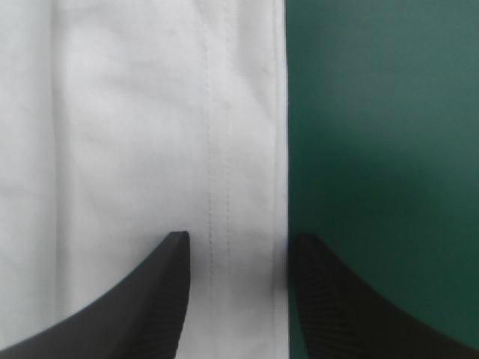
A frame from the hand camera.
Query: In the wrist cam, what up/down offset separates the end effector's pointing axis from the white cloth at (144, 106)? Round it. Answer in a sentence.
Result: Moving 5 centimeters up aligns it.
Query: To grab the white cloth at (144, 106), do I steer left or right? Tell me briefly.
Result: Should be left.
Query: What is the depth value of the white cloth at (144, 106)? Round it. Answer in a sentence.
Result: Its depth is about 11 centimeters.
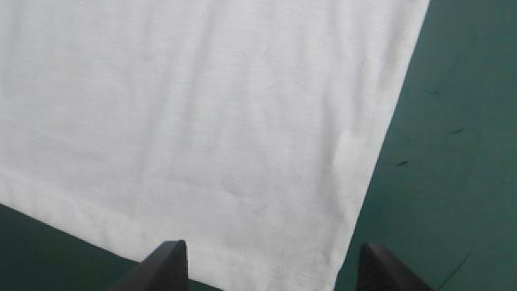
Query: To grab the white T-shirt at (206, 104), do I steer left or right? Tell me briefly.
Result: Should be left.
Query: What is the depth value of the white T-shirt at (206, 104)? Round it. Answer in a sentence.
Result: Its depth is about 25 centimeters.
